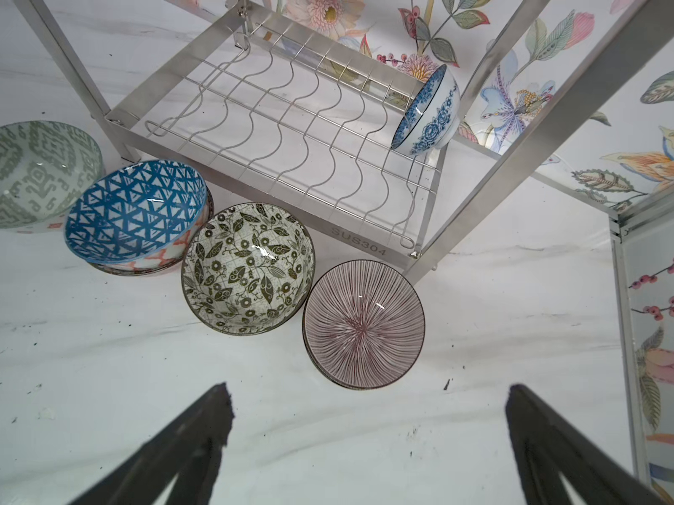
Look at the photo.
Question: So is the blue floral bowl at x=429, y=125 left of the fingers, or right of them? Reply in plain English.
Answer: Aligning the TCP with the blue floral bowl at x=429, y=125 requires a shift to the right.

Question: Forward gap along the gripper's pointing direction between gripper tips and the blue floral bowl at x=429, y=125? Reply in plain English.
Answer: The forward offset of the blue floral bowl at x=429, y=125 from the gripper's fingertips along the tool axis is 0.30 m.

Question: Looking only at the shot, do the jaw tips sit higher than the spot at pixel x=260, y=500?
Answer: Yes.

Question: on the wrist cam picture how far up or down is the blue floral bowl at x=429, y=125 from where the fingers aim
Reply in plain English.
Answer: Relative to where the jaws point in the wrist view, the blue floral bowl at x=429, y=125 is 0.05 m up.

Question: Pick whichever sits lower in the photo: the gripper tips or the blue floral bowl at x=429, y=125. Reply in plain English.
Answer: In the photo, the gripper tips appear lower than the blue floral bowl at x=429, y=125.

